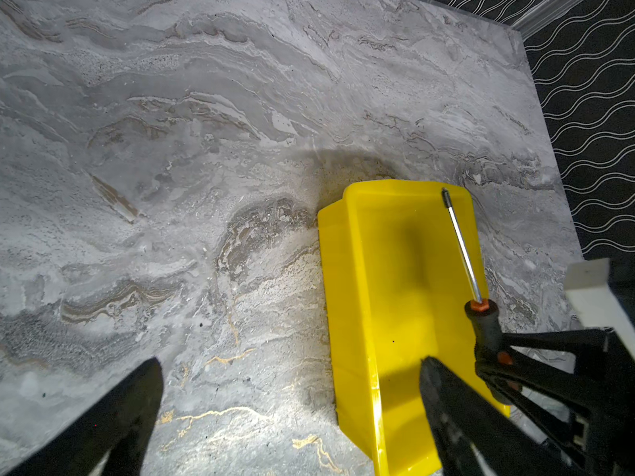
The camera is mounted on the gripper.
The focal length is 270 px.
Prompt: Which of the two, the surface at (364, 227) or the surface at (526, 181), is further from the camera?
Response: the surface at (526, 181)

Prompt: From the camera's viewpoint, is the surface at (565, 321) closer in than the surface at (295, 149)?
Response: no

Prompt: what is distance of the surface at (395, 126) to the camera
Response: approximately 39.6 cm

